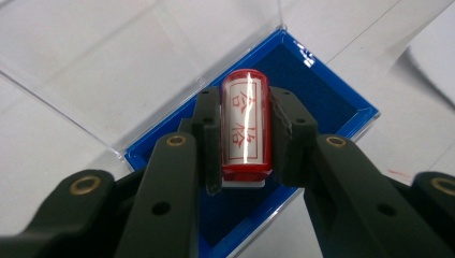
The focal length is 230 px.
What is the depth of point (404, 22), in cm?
17.1
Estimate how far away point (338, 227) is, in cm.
6.2
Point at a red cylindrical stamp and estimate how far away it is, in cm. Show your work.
Pixel: (245, 104)
Opposite edges: (246, 69), (246, 181)
Span in the image = 181 − 69 = 112 px
Physical span ≈ 5.1 cm
Distance from the camera = focal length × physical span ÷ span in the image = 230 × 5.1 ÷ 112 = 10.5 cm
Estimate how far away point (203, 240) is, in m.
0.123
